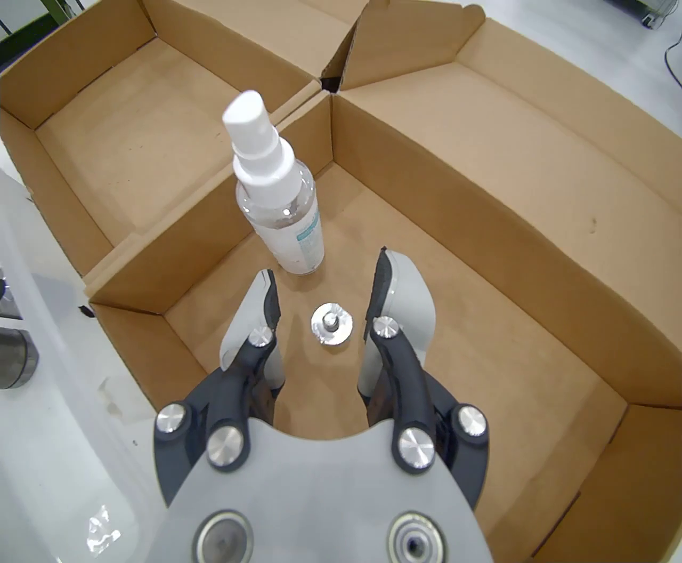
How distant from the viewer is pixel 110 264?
0.497 feet

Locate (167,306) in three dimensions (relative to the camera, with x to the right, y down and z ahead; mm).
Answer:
(-131, 29, 202)

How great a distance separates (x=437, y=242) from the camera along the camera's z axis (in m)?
0.21

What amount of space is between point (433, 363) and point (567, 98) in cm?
30.2

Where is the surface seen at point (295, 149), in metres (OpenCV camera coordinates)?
(-0.027, -0.090, 0.191)

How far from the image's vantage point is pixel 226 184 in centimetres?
16.7

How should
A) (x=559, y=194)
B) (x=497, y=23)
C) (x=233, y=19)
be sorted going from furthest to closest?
(x=497, y=23)
(x=233, y=19)
(x=559, y=194)

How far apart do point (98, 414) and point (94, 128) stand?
301mm

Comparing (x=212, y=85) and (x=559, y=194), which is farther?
(x=212, y=85)

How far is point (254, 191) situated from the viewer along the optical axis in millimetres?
108

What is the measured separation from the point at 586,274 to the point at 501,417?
110mm

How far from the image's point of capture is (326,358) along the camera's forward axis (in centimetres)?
19.0

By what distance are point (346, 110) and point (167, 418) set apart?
202 millimetres

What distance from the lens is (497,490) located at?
0.16 m

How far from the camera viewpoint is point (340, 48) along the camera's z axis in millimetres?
171

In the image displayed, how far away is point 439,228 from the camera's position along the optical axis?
19.9 cm

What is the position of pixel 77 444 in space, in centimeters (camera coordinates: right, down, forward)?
(-19.7, 13.7, 18.2)

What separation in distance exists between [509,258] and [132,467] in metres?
0.31

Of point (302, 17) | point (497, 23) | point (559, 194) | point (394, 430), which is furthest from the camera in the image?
point (302, 17)

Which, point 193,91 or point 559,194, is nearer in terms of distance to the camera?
point 559,194

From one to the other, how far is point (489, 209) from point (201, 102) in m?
0.30

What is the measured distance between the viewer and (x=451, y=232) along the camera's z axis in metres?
0.19

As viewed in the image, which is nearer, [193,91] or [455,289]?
[455,289]
